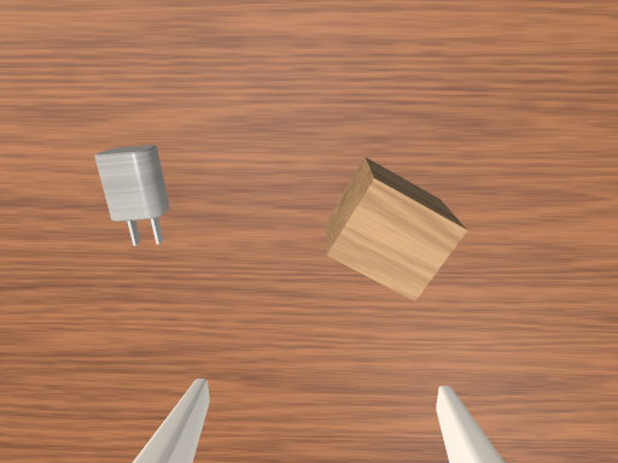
Where along the depth axis is the block at <391, 230>, counting from the camera?
Answer:
18.8 centimetres
What is the depth value of the spot at pixel <86, 337>?
Answer:
27.1 centimetres
Measure the straight-line distance from the spot at pixel <59, 53> to the block at <391, 230>.
Answer:
18.3 centimetres
In this picture, how far from the camera is the charger at <134, 187>?
Answer:
21.2 centimetres
between the spot at pixel <421, 248> and the spot at pixel <505, 191> which is further from camera
Answer:
The spot at pixel <505, 191>
which one is more distant the spot at pixel <111, 164> or the spot at pixel <69, 329>
Answer:
The spot at pixel <69, 329>
